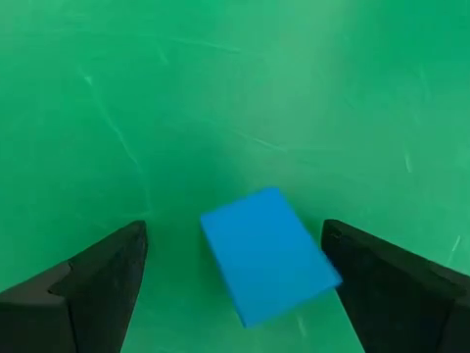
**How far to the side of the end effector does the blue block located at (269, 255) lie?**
0.9 cm right

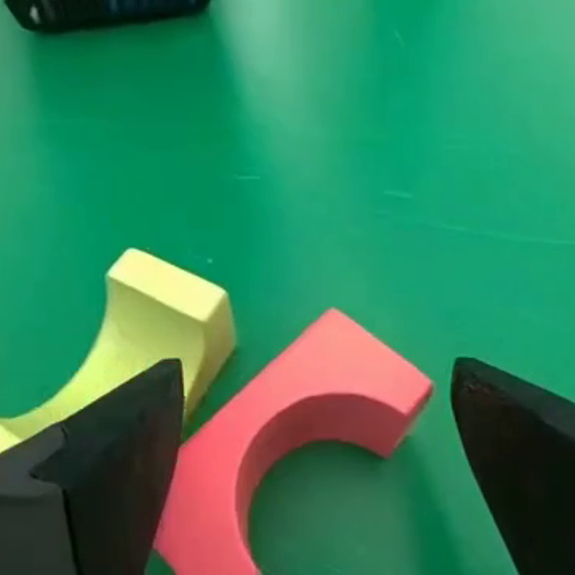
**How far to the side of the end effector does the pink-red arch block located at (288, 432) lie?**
0.6 cm left

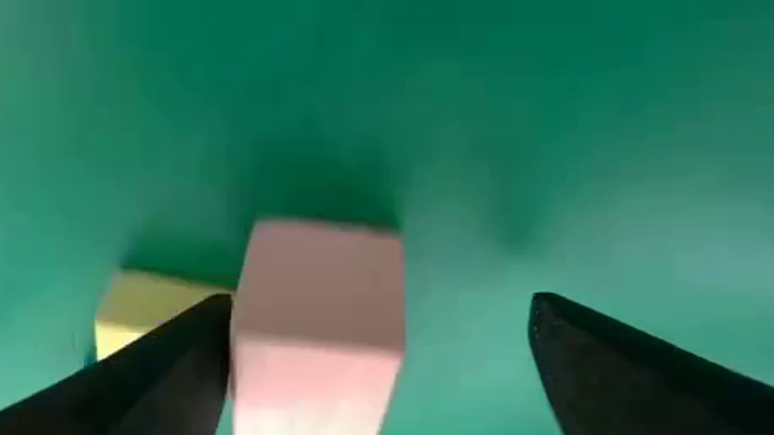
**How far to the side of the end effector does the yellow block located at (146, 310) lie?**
4.8 cm left

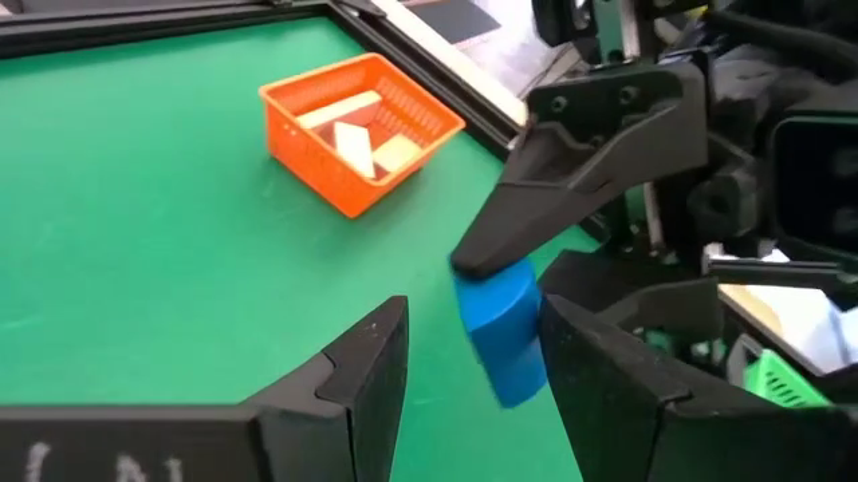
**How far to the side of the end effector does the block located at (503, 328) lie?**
0.7 cm right

